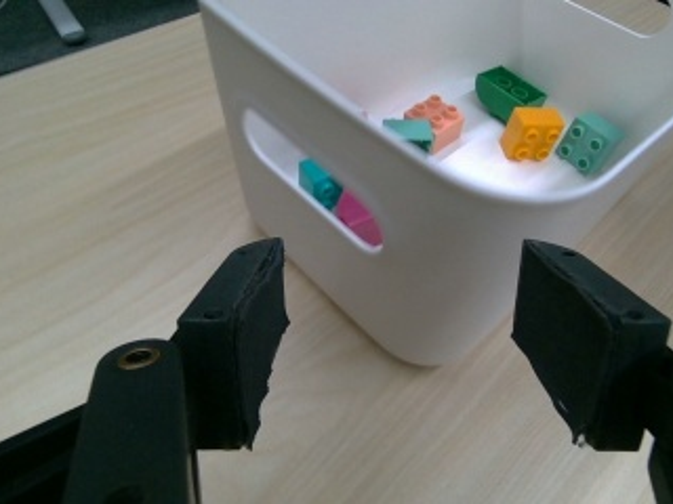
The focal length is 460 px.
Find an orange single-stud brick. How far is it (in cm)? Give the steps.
Pixel: (535, 124)
Opposite edges: (503, 134), (560, 134)
Size in pixels = 560 − 503 = 57 px
Real size ≈ 3.8 cm
Distance from the camera = focal length × real size ÷ size in pixels = 460 × 3.8 ÷ 57 = 30.7 cm
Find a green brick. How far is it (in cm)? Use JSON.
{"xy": [503, 91], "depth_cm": 34.3}
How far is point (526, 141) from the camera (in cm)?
31.8
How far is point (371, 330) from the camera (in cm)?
23.7
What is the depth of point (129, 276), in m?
0.263
